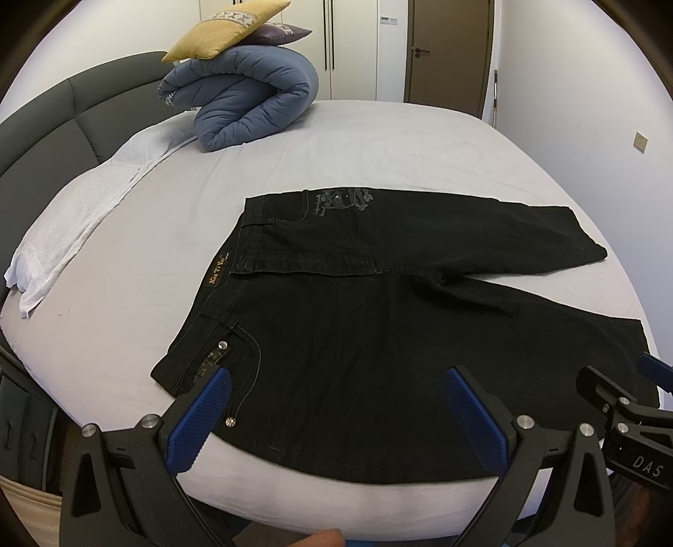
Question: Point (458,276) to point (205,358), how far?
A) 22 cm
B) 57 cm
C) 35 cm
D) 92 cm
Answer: C

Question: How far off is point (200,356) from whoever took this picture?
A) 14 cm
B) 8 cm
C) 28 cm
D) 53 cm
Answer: C

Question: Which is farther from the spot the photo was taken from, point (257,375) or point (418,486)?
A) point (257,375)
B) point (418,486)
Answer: A

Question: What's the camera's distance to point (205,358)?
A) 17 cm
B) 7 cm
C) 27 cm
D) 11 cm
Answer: C

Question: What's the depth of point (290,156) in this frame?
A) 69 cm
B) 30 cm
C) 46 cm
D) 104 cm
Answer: A

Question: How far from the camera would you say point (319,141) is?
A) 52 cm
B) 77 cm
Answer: B

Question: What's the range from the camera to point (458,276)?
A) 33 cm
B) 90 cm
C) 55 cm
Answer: A

